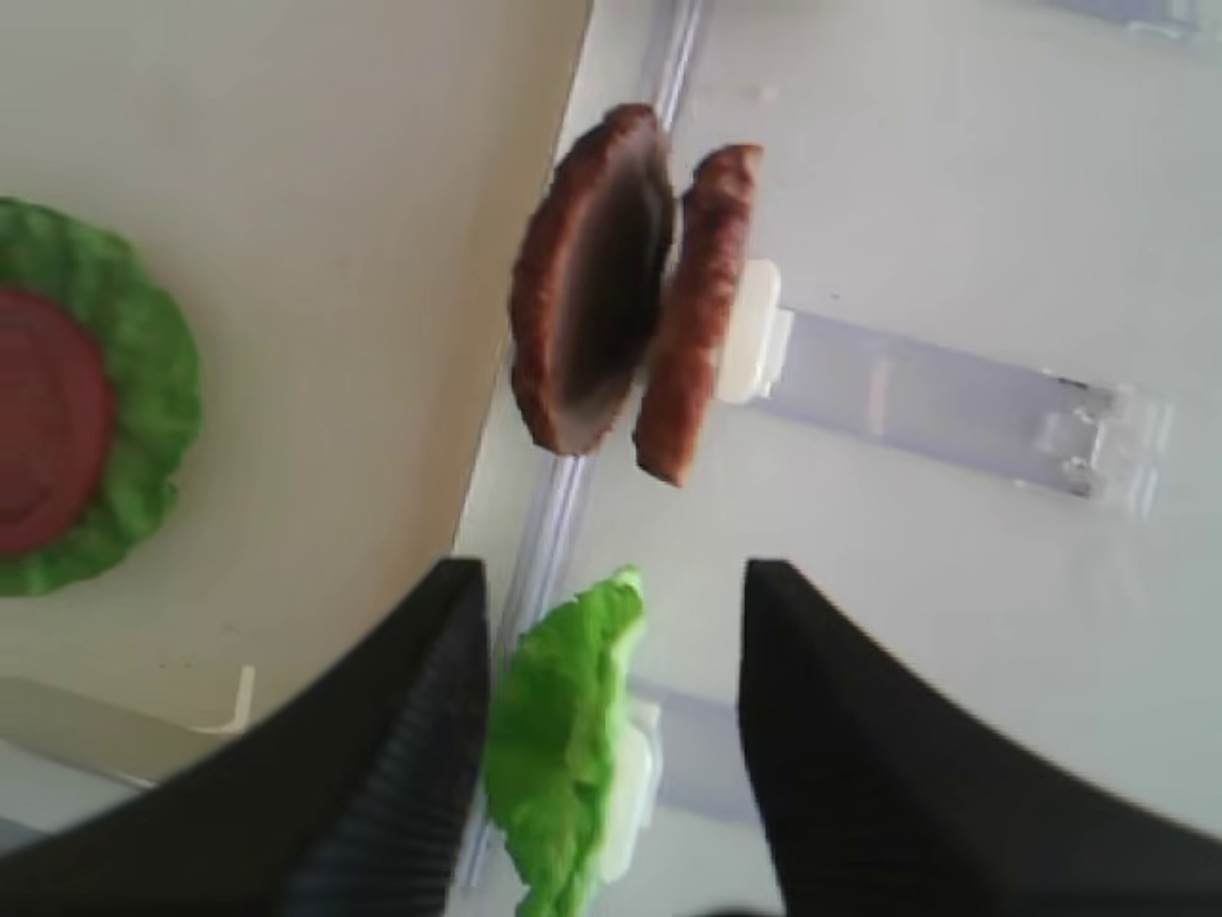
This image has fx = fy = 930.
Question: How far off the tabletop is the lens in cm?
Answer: 29.7 cm

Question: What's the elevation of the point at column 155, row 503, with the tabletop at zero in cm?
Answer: 2.1 cm

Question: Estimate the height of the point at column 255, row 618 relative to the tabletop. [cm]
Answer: 0.0 cm

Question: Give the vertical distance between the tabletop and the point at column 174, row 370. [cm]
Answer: 2.0 cm

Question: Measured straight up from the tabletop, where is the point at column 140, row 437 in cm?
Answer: 2.1 cm

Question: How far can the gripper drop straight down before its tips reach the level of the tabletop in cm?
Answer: 17.4 cm

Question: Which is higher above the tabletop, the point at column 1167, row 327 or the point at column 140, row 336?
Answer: the point at column 140, row 336

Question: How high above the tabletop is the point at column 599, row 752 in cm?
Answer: 9.2 cm

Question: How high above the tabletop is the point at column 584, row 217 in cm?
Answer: 8.8 cm

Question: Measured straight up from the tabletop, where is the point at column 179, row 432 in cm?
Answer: 2.0 cm

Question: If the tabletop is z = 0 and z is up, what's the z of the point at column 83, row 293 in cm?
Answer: 2.1 cm

